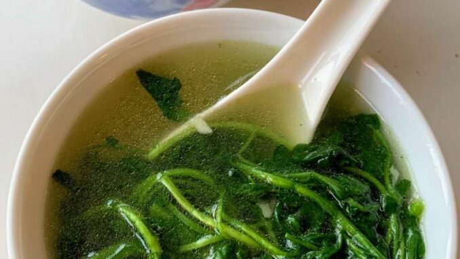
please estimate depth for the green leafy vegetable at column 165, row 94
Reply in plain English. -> I'd say 248mm.
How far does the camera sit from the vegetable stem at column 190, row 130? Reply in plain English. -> 245mm or so.
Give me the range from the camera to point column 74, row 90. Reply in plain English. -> Estimated at 228mm.
